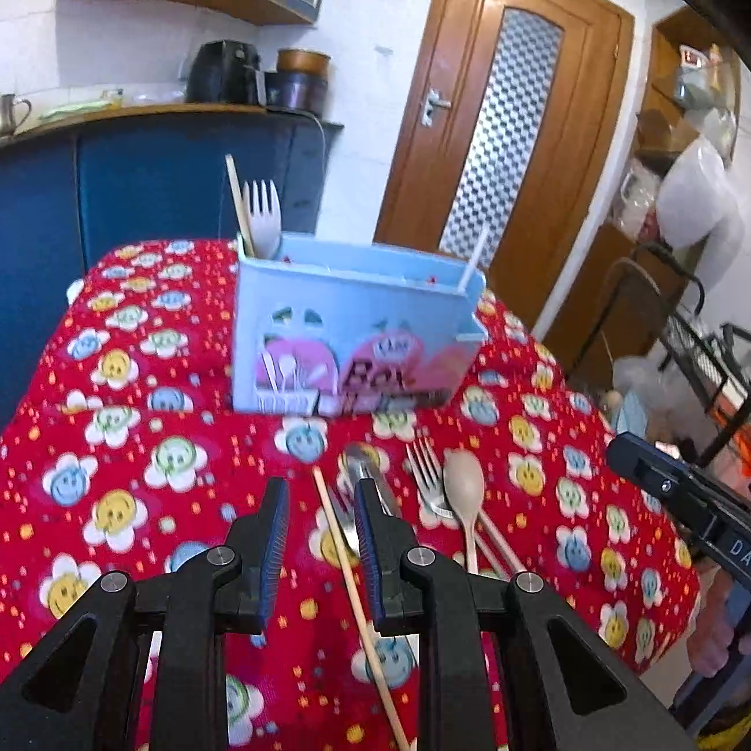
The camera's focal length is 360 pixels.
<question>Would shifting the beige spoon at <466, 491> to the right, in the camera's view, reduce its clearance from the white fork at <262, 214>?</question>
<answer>No.</answer>
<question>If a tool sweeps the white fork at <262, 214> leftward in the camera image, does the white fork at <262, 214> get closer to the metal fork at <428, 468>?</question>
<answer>No.</answer>
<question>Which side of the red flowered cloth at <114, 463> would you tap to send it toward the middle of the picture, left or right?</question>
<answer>Left.</answer>
